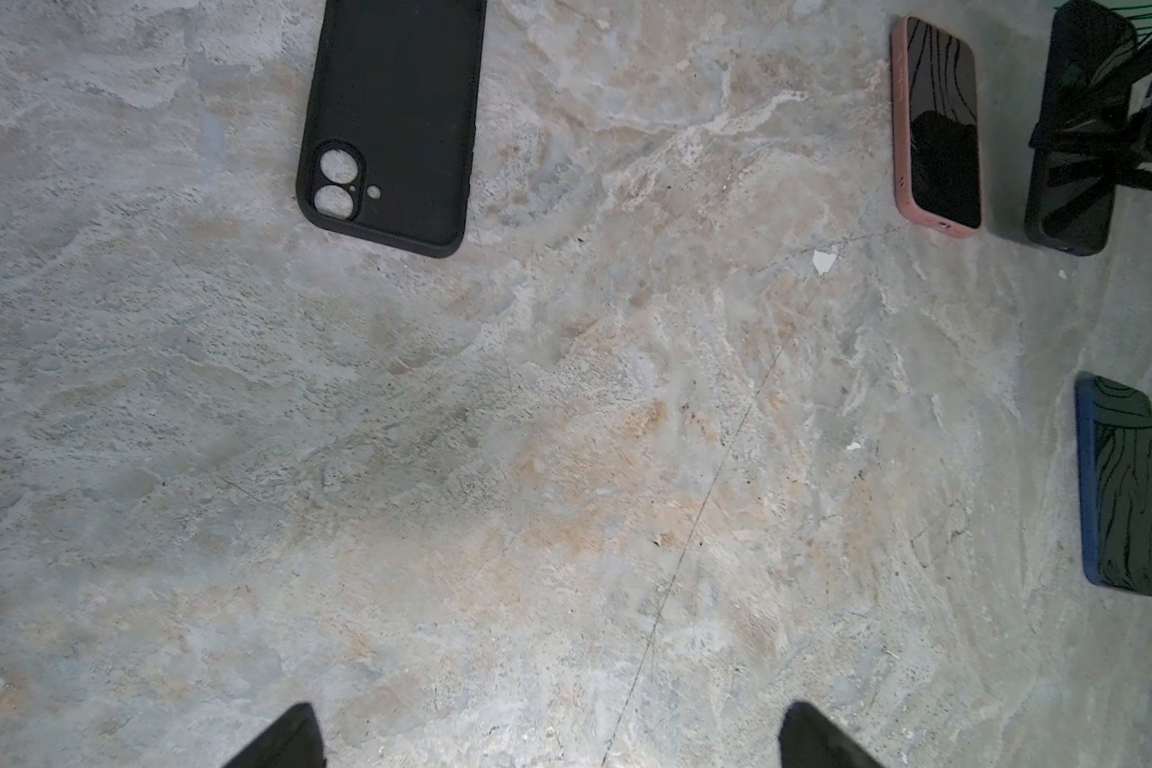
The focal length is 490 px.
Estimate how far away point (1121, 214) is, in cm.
41.5
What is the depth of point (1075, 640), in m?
0.335
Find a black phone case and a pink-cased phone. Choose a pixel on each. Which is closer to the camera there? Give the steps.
Black phone case: at (395, 82), depth ≈ 24.0 cm
Pink-cased phone: at (917, 215), depth ≈ 33.8 cm
Depths: 24.0 < 33.8
Closer: black phone case
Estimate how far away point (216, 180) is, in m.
0.212
